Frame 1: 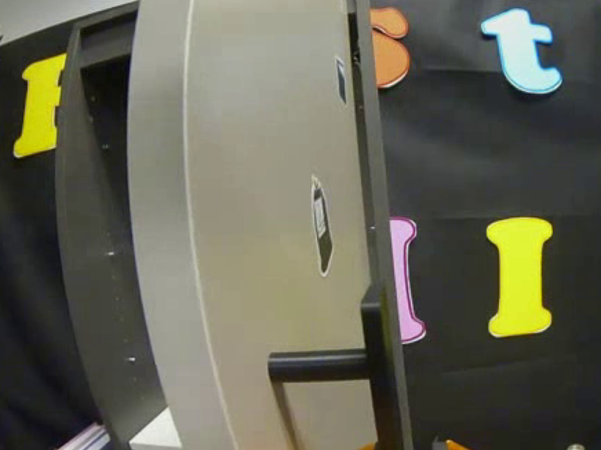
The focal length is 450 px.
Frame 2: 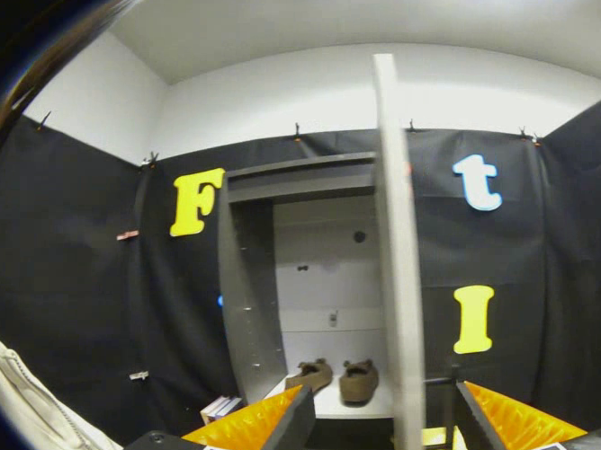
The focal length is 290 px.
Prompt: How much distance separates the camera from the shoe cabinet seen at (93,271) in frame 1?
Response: 516 mm

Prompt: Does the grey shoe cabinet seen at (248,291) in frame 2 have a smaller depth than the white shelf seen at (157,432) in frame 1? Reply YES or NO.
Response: NO

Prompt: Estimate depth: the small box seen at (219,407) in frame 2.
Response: 672 mm

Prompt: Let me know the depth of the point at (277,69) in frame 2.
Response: 1309 mm

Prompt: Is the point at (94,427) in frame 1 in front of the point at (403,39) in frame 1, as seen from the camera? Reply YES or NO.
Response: YES

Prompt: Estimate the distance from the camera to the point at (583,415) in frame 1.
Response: 838 mm

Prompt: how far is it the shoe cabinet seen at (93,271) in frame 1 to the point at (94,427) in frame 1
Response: 389 mm

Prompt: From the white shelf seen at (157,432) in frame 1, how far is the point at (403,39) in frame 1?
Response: 945 mm

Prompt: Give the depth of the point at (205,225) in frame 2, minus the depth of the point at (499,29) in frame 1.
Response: 256 mm

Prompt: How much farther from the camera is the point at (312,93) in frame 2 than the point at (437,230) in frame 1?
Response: 346 mm

